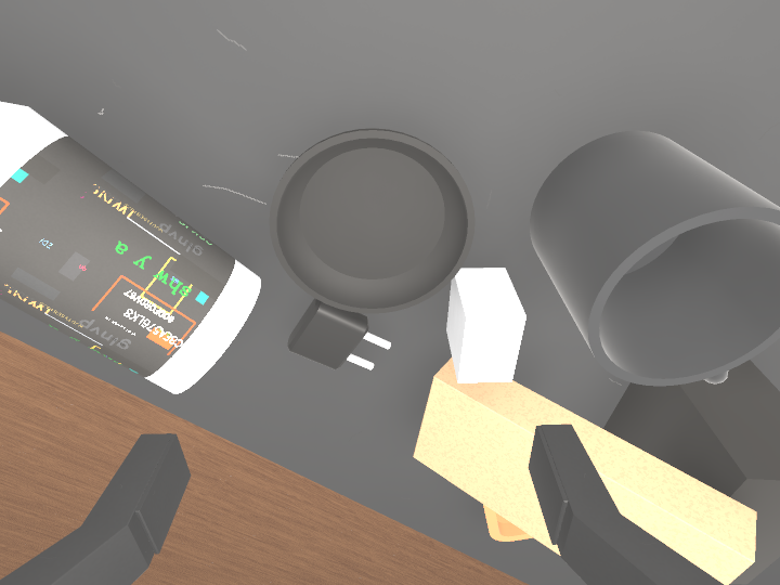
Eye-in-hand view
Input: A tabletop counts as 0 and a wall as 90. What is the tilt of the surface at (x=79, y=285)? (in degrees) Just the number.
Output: 20
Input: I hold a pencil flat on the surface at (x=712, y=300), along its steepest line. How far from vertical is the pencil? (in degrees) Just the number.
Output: 0
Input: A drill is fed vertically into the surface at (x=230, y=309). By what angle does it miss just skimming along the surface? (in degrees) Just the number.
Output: 29
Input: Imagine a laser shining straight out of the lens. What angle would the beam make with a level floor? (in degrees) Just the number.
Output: 54
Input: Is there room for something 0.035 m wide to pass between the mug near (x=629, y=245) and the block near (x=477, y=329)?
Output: No.
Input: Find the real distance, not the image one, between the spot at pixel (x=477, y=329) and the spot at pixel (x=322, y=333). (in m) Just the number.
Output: 0.085
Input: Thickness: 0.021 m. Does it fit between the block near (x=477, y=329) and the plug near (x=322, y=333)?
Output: Yes.
